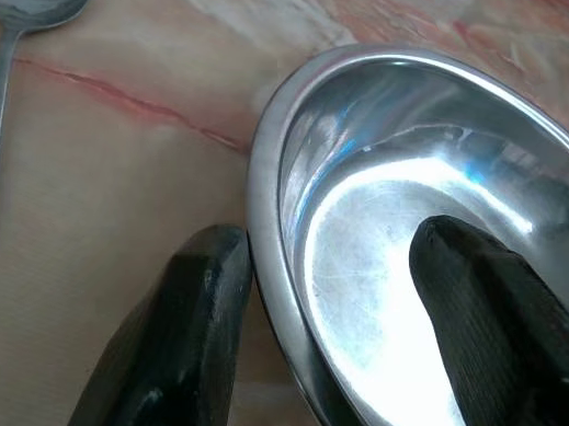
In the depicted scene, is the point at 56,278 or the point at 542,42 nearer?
the point at 56,278

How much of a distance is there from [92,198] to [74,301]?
0.033 meters

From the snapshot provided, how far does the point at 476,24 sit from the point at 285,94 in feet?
0.905

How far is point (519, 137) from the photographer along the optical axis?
0.601ft

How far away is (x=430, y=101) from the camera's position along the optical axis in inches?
6.79

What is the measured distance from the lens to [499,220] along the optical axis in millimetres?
188

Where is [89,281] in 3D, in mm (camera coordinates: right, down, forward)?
(-52, 19, 121)

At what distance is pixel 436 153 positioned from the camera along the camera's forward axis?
0.609 feet

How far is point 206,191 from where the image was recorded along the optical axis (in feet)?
0.494

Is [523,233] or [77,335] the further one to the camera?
[523,233]

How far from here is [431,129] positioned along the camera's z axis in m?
0.180

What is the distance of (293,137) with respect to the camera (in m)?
0.133

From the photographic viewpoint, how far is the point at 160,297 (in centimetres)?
6.9

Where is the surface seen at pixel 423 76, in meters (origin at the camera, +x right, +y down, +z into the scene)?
(0.052, -0.052, 0.165)

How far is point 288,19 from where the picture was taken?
23.1 cm

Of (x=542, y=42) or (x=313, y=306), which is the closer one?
(x=313, y=306)

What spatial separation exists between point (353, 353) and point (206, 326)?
0.084 metres

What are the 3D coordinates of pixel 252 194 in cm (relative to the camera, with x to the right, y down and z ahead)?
(-0.8, -0.5, 10.9)

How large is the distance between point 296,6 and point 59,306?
0.197 m

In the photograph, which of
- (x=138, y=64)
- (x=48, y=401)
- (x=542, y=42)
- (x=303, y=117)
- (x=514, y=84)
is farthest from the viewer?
(x=542, y=42)

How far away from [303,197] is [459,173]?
3.13 inches

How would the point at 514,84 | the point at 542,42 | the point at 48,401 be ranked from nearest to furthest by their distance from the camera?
the point at 48,401, the point at 514,84, the point at 542,42

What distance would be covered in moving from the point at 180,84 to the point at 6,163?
0.229ft
